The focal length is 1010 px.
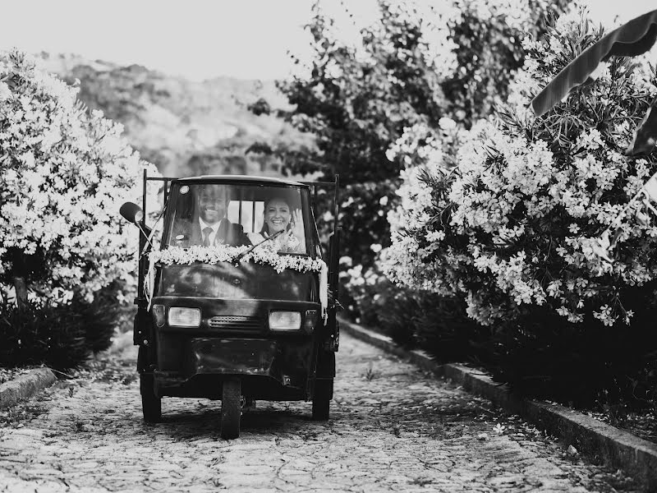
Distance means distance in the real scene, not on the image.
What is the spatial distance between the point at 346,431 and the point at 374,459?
142 centimetres

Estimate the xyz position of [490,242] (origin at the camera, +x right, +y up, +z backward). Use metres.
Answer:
(1.54, 0.04, -9.66)

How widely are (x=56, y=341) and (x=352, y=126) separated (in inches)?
515

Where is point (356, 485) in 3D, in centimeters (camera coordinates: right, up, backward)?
(18, -160, -680)

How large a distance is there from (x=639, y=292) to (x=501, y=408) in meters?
2.12

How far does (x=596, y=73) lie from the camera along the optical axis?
316 inches

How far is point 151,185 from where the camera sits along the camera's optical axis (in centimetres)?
1516

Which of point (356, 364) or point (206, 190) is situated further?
point (356, 364)

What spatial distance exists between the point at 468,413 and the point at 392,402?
1298 mm

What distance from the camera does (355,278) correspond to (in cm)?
2450

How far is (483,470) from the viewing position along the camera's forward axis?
7462mm

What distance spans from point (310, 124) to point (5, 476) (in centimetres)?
1922

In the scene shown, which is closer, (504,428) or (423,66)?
(504,428)

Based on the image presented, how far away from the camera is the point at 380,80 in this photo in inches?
946

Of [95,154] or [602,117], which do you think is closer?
[602,117]

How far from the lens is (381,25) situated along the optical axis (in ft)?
81.5

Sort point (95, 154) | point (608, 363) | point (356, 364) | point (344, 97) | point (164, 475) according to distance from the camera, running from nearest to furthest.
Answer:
1. point (164, 475)
2. point (608, 363)
3. point (95, 154)
4. point (356, 364)
5. point (344, 97)

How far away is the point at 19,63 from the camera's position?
13210 mm

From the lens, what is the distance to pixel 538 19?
80.9 feet

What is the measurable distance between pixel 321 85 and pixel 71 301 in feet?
43.2

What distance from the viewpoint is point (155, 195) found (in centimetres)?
1556

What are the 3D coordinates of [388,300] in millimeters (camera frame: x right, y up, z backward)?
(1171, -1043, -19677)

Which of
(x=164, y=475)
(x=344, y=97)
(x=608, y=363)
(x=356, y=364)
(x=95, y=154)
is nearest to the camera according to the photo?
(x=164, y=475)
